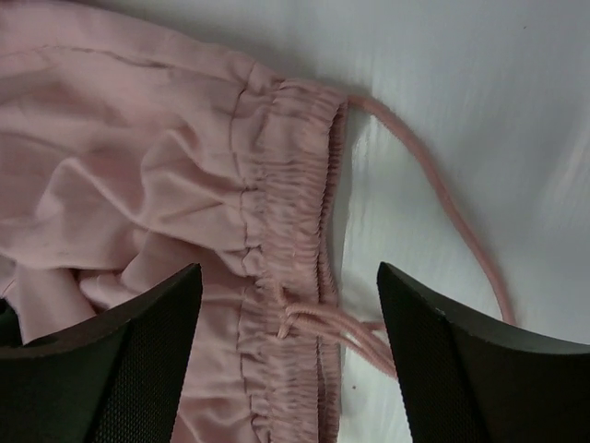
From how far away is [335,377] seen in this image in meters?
0.23

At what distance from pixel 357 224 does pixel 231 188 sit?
0.230ft

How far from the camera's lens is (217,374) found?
0.732ft

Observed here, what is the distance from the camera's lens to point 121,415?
0.08 metres

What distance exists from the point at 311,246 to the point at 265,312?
0.05 metres

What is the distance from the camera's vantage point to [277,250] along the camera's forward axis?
195 mm

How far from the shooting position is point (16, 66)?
0.23m

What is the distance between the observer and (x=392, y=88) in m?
0.16

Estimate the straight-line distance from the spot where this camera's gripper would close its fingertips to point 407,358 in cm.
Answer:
5.6

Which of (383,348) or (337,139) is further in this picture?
(383,348)

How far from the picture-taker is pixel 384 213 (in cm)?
18.1

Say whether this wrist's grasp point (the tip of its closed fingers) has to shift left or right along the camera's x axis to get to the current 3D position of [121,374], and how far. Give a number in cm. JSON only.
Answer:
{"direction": "left", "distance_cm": 3.7}

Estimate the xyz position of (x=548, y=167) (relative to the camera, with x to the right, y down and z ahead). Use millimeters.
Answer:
(100, -22, 140)

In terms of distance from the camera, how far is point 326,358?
8.60 inches

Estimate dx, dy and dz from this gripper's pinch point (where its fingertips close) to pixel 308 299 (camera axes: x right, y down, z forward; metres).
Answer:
(0.010, 0.022, 0.052)

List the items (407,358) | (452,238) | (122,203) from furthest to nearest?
(122,203) > (452,238) > (407,358)

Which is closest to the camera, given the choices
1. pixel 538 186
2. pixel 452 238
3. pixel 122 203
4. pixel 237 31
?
pixel 538 186

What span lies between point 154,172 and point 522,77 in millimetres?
182

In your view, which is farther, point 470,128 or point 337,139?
point 337,139

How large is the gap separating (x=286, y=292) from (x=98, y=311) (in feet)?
0.45

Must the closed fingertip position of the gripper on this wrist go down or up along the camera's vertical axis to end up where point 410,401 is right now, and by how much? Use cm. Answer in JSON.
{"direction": "down", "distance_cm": 3.5}

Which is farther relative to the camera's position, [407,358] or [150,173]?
[150,173]

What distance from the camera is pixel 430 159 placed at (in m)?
0.16

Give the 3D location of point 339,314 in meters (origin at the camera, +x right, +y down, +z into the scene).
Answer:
(0.026, 0.051, 0.199)

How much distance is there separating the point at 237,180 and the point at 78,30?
0.12 metres

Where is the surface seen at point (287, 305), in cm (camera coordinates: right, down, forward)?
(-0.3, 4.6, 20.1)

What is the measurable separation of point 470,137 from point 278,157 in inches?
3.38
